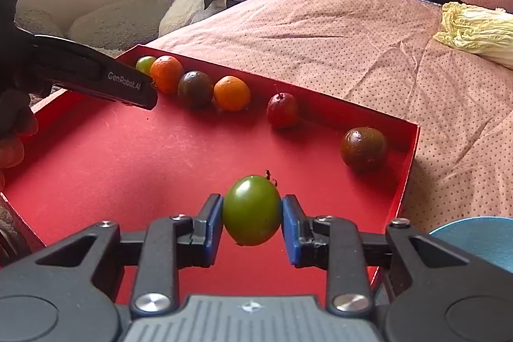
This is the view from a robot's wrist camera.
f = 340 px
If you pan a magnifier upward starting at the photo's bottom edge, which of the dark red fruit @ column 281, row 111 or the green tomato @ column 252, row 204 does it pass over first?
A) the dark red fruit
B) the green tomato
B) the green tomato

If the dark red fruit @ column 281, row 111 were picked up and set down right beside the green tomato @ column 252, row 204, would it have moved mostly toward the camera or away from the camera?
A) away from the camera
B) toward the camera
B) toward the camera

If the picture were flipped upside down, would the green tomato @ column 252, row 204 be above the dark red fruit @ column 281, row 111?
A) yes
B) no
A) yes

